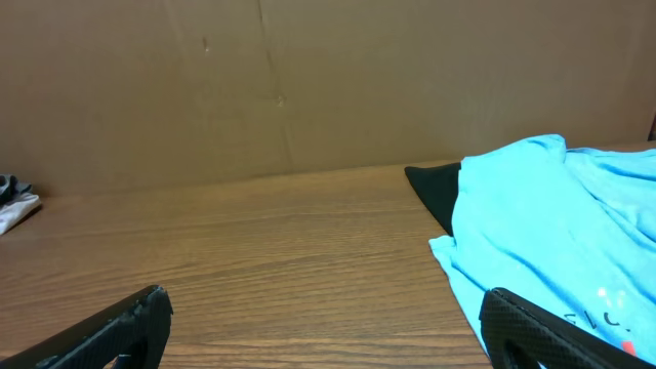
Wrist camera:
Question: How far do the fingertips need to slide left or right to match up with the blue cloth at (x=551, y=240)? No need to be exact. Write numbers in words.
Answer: Right: ten inches.

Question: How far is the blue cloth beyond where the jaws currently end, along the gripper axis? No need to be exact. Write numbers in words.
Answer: Nine inches.

